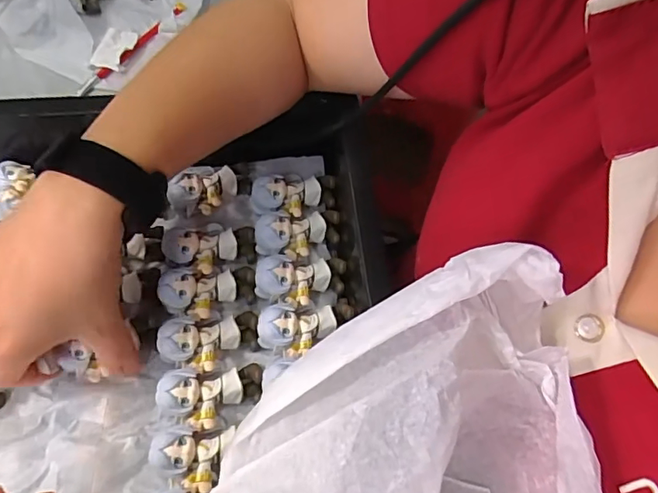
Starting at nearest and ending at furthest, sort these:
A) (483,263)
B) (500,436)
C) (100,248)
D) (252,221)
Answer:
(483,263)
(500,436)
(100,248)
(252,221)

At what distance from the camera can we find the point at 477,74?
0.265 m

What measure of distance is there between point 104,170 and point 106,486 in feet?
0.593

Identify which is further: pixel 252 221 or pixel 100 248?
pixel 252 221

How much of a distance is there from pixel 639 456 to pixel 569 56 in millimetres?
164

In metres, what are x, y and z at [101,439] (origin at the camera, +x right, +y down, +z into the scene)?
(-0.138, 0.116, 0.309)

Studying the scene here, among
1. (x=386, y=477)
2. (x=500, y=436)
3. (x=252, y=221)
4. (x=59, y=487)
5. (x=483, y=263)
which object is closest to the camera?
(x=386, y=477)

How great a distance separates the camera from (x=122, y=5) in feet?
1.661

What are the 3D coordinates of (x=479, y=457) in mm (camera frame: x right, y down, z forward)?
(69, 96, 233)

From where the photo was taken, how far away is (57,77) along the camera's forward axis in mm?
467

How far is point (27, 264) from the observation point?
0.798ft

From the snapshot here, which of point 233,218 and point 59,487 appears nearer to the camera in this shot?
point 59,487

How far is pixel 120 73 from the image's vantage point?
472mm

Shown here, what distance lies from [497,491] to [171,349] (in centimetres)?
19.8

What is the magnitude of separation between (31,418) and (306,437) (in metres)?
0.206

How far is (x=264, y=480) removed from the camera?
0.198m

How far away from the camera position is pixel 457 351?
0.661ft

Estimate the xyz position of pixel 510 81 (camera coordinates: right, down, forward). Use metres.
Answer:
(0.087, -0.080, 0.247)

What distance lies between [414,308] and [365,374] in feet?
0.119

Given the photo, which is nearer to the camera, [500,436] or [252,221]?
[500,436]

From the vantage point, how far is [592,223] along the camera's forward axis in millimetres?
220

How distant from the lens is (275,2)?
0.319 meters

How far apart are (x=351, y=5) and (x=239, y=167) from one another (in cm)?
14.7
